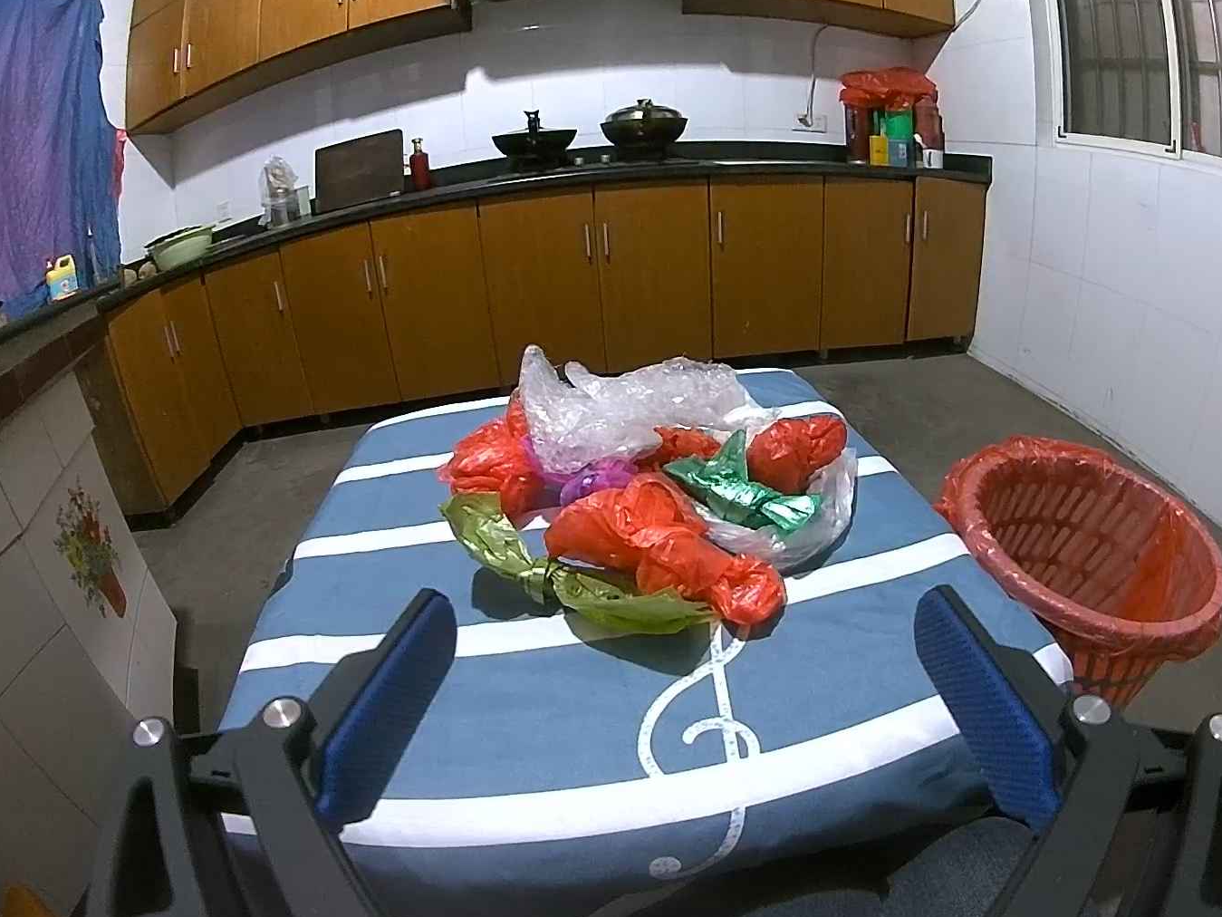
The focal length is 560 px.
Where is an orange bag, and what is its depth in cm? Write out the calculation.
Location: (793, 448)
Endpoints: (772, 426), (818, 469)
Span in the image = sqrt((818 - 772)^2 + (469 - 426)^2) = 63 px
Actual span ≈ 5.3 cm
Distance = focal length * actual span / span in the image = 560 * 5.3 / 63 = 47.1 cm
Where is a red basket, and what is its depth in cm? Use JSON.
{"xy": [1121, 571], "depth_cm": 46.4}
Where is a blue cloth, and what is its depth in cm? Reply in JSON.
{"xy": [562, 796], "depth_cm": 23.7}
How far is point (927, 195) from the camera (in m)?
1.872
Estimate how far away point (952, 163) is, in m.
2.063
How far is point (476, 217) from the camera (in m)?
1.617
